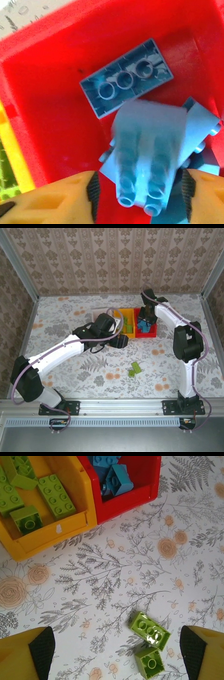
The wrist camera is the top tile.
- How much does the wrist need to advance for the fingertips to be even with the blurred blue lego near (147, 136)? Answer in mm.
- About 17 millimeters along the axis.
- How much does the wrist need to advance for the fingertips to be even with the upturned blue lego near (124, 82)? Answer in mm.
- About 64 millimeters along the axis.
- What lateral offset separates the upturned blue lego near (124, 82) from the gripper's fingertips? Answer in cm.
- Best guess: 1.0 centimeters to the left.
